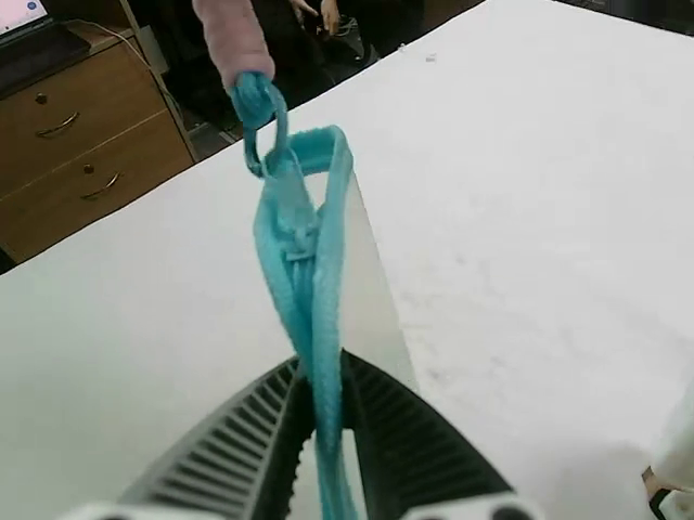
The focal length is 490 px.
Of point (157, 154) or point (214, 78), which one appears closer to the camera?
point (157, 154)

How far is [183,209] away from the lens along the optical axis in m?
0.514

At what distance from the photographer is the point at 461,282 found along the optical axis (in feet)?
1.313

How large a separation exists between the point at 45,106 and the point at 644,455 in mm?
1202

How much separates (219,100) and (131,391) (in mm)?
1936

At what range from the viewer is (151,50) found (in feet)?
6.584

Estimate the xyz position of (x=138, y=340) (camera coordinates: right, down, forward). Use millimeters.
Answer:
(-176, 67, 410)

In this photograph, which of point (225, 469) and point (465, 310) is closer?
point (225, 469)

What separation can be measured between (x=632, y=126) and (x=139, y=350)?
0.510 m

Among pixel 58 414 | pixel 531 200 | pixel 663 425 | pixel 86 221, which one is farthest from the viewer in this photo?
pixel 86 221

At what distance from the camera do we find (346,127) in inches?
22.38

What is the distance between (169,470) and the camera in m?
0.085

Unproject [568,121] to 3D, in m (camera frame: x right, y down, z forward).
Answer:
(0.229, -0.145, 0.512)

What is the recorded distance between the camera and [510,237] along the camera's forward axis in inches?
16.66

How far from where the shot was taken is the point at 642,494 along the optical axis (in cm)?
28.1

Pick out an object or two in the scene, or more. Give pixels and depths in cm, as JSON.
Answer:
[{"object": "wooden drawer cabinet", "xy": [75, 152], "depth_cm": 113.4}]

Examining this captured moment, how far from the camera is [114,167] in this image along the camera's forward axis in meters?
1.217

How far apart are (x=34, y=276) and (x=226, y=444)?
0.479 metres
